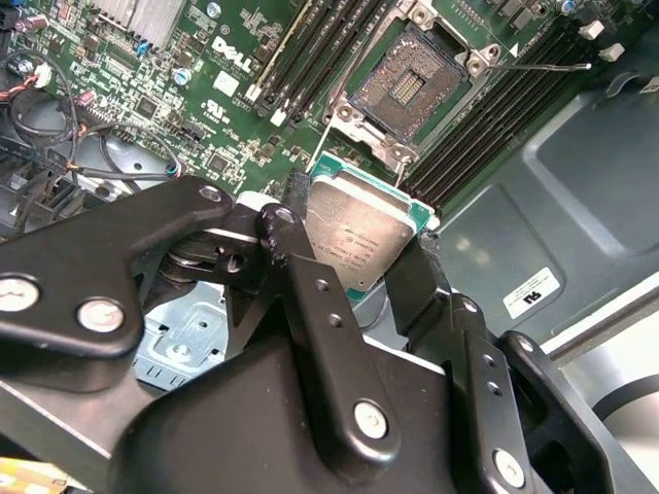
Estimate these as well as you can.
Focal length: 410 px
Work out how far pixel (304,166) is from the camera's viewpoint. I'd estimate 297 millimetres.
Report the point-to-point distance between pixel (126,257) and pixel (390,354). Just about 56 millimetres.
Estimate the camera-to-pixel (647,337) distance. I'd estimate 314 millimetres.
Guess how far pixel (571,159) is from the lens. 246 millimetres.
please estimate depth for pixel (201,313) Roughly 269 millimetres from the viewpoint.
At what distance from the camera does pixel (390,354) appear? Depth: 86 millimetres.
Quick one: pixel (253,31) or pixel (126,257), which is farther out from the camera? Pixel (253,31), it's more distant.
